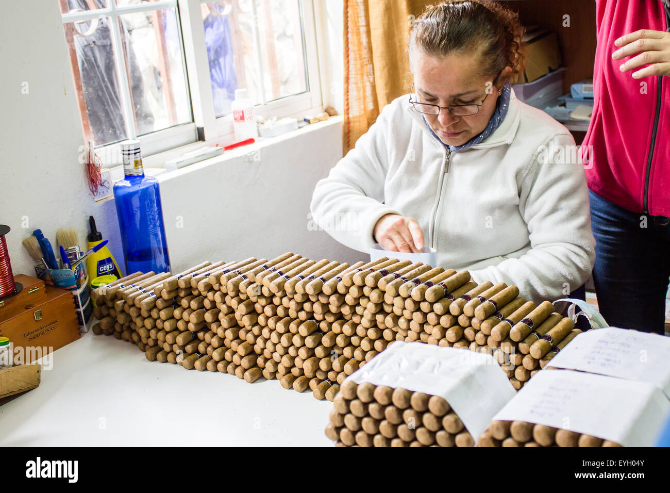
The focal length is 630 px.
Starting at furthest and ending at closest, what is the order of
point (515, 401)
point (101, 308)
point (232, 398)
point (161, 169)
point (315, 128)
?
point (315, 128), point (161, 169), point (101, 308), point (232, 398), point (515, 401)

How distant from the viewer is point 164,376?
57.9 inches

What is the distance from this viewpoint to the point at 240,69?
2459mm

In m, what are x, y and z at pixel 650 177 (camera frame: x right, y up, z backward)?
(0.82, 0.18, -1.66)

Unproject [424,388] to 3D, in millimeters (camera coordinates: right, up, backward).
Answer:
(132, -210, -938)

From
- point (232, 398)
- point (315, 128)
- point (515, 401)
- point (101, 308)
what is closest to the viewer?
point (515, 401)

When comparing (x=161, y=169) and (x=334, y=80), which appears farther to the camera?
(x=334, y=80)

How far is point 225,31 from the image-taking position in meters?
2.36

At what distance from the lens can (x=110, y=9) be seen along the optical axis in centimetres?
196

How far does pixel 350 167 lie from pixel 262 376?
2.35 ft

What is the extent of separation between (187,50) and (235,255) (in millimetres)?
726

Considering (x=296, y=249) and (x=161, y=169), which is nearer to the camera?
(x=161, y=169)

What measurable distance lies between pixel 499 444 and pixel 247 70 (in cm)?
196

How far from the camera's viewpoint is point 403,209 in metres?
1.78

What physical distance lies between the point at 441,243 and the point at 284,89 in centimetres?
127

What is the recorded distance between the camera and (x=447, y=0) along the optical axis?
1818 millimetres

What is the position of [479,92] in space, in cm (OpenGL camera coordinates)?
(34, 36, -147)

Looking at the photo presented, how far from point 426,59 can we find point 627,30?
0.58 metres

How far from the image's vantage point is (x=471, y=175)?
165cm

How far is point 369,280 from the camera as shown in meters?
1.27

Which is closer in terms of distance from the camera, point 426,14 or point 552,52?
point 426,14

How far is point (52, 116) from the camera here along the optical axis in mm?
1656

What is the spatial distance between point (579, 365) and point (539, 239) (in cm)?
63
